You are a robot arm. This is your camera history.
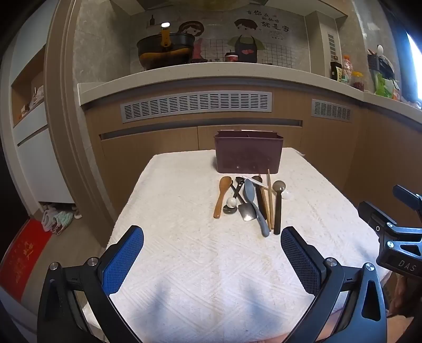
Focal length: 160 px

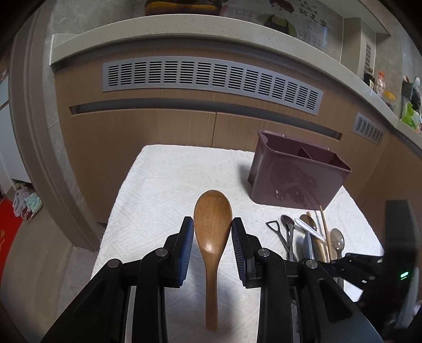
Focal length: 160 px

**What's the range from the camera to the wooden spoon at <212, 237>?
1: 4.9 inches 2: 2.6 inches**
1: 4.9 inches

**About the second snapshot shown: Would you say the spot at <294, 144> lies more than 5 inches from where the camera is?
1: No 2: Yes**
2: Yes

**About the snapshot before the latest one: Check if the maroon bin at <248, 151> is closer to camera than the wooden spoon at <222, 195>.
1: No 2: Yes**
1: No

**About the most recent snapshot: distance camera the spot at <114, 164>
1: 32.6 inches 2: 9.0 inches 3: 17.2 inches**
3: 17.2 inches

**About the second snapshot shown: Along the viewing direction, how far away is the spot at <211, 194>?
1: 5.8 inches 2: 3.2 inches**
1: 5.8 inches

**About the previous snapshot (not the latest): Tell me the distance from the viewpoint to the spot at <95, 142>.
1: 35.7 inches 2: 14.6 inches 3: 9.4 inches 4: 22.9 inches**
4: 22.9 inches

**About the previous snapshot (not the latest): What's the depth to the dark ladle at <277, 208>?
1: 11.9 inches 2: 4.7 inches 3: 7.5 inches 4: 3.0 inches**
1: 11.9 inches

